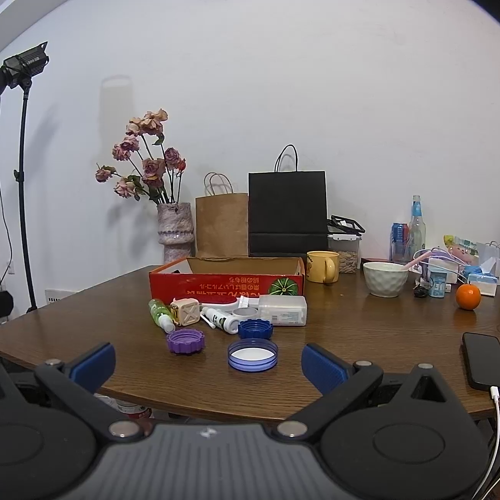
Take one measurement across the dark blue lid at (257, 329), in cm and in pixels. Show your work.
Actual size ~ 5.3 cm
Edges: (237, 329), (272, 329)
Size in the image = 272 - 237 = 35 px
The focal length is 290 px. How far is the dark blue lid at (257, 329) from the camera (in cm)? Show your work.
Depth = focal length * actual size / size in the image = 290 * 5.3 / 35 = 43.9 cm
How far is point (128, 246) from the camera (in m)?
1.226
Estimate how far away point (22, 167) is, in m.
0.929
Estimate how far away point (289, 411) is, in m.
0.259
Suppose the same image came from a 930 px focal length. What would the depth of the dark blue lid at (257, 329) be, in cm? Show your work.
Depth = focal length * actual size / size in the image = 930 * 5.3 / 35 = 140.8 cm
